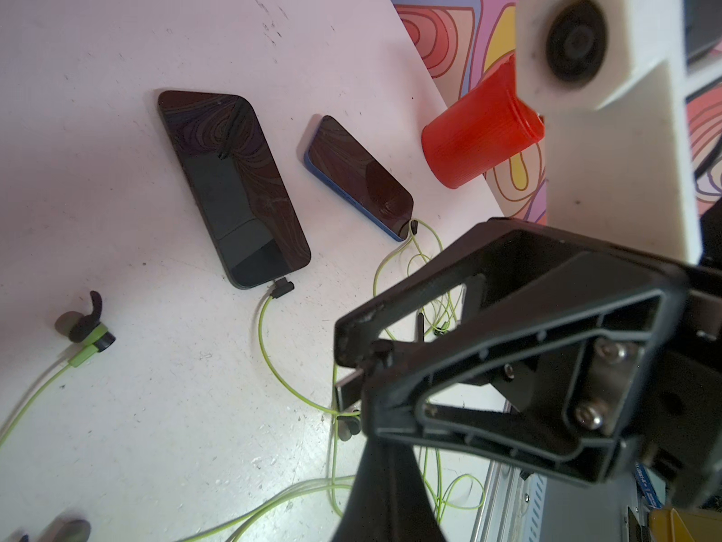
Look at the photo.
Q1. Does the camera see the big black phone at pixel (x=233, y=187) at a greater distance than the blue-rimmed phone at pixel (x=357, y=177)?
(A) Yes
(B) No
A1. (B) No

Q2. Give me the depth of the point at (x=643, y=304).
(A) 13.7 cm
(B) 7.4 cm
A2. (B) 7.4 cm

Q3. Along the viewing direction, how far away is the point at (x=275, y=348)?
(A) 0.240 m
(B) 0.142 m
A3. (A) 0.240 m

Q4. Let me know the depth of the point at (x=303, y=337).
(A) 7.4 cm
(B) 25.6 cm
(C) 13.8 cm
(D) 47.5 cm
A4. (B) 25.6 cm

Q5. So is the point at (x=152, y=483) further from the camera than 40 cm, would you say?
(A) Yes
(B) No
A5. (B) No

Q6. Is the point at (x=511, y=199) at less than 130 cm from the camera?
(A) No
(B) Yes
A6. (B) Yes

